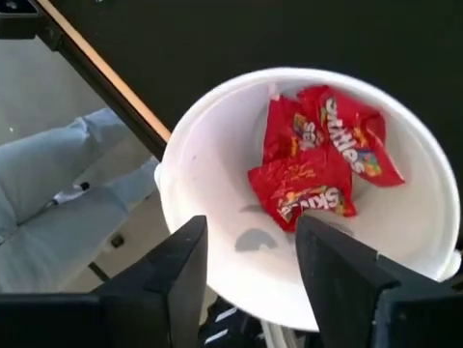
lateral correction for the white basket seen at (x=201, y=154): left
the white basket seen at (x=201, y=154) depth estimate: 0.204 metres
